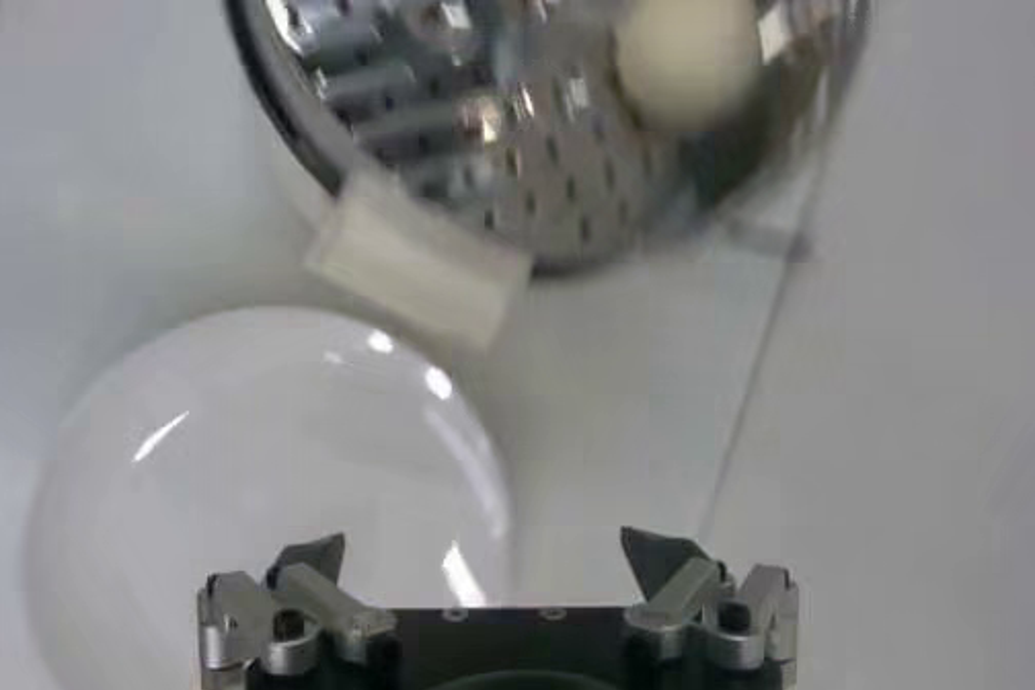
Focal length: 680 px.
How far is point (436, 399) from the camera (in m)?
0.475
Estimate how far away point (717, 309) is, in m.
0.546
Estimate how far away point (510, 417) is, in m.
0.506
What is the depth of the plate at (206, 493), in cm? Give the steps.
True size ≈ 30.2 cm
Opposite edges: (33, 614), (462, 398)
Apparent size = √((462 − 33)² + (614 − 398)²) = 480 px
Distance = focal length × true size ÷ apparent size = 680 × 30.2 ÷ 480 = 42.8 cm
